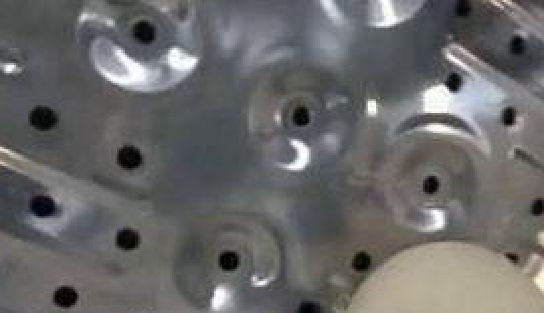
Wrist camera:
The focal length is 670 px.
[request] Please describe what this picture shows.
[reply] The picture shows a close, somewhat blurry view of a shiny grey surface with dark round holes and circular dimples, with part of a smooth, pale rounded object at the lower right.
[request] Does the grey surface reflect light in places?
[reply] Yes, it does.
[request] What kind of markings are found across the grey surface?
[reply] It is dotted with small, dark round holes, some of which sit within circular dimples.
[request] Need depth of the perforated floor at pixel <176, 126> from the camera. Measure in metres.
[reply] Roughly 0.210 meters
